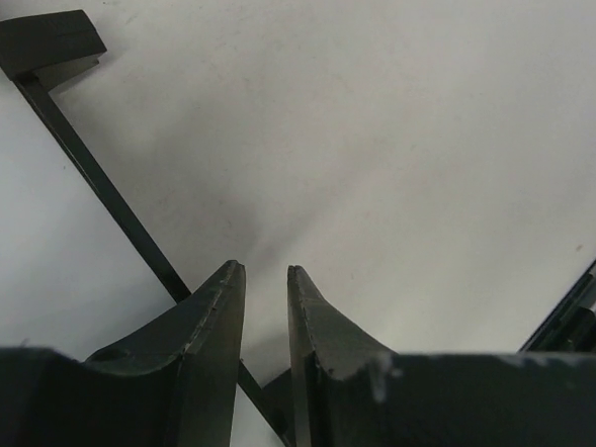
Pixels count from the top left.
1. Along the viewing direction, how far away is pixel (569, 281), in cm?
Pixel (569, 281) is at a depth of 26.8 centimeters.
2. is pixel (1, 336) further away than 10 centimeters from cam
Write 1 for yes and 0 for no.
1
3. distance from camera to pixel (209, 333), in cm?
The distance between the lens and pixel (209, 333) is 8.5 centimeters.
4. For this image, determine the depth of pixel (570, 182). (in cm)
The distance from the camera to pixel (570, 182) comes out to 25.1 centimeters.
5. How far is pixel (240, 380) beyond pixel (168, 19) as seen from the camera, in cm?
From the viewpoint, pixel (240, 380) is farther than pixel (168, 19) by approximately 3.2 centimeters.
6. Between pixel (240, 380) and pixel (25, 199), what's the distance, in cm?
Measured point to point, pixel (240, 380) and pixel (25, 199) are 10.6 centimeters apart.
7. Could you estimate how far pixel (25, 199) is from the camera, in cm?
Relative to the camera, pixel (25, 199) sits at a depth of 13.3 centimeters.
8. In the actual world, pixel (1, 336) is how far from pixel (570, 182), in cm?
A string stretched from pixel (1, 336) to pixel (570, 182) would measure 28.1 centimeters.
